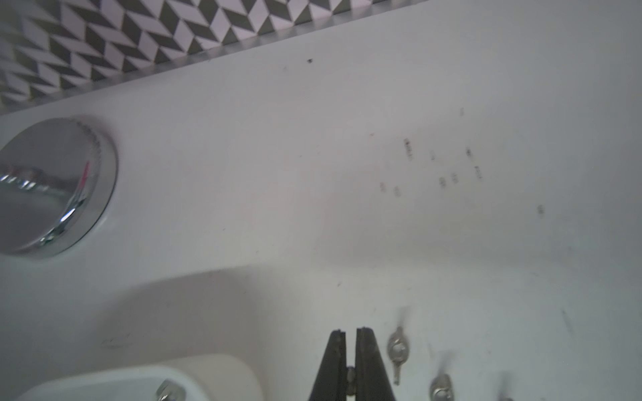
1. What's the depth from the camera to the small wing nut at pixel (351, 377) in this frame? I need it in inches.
~2.7 in.
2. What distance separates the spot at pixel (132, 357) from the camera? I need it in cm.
~19.6 cm.
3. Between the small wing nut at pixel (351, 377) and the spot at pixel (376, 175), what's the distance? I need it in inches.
~6.5 in.
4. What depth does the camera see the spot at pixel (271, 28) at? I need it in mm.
~280 mm.
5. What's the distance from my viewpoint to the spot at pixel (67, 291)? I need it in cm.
~22.2 cm.
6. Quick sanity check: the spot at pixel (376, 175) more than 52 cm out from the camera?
No.
